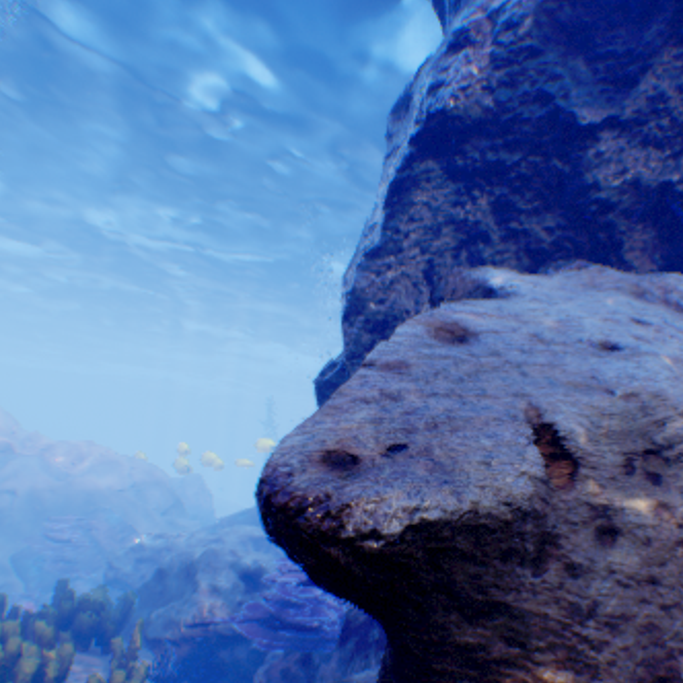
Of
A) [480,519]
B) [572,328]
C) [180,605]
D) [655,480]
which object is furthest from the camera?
[180,605]

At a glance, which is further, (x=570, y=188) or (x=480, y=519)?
(x=570, y=188)

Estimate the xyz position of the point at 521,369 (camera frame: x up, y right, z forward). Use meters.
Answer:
(-0.12, 0.70, 2.48)

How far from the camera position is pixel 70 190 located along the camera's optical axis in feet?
81.0

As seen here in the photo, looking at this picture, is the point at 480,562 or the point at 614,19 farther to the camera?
the point at 614,19

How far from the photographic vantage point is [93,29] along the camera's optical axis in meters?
15.7

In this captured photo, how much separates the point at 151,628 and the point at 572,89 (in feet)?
26.1

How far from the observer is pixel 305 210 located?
917 inches

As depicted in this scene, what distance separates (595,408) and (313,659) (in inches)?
215

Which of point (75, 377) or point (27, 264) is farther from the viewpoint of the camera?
point (75, 377)

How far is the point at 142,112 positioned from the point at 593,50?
16.1m

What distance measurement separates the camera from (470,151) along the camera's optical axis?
15.8ft

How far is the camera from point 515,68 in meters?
4.58

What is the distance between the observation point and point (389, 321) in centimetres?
514

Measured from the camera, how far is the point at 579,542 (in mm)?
2111

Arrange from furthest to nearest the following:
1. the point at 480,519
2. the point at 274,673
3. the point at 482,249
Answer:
1. the point at 274,673
2. the point at 482,249
3. the point at 480,519

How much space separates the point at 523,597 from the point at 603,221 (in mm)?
3143

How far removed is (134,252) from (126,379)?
5176cm

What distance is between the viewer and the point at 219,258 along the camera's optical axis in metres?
29.7

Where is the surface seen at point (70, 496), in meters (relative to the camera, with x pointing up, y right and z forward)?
(-4.54, -7.52, 19.11)

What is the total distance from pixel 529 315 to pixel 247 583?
745cm

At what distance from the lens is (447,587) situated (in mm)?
1859

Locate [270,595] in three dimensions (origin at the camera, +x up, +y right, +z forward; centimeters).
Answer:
(-313, -85, 777)
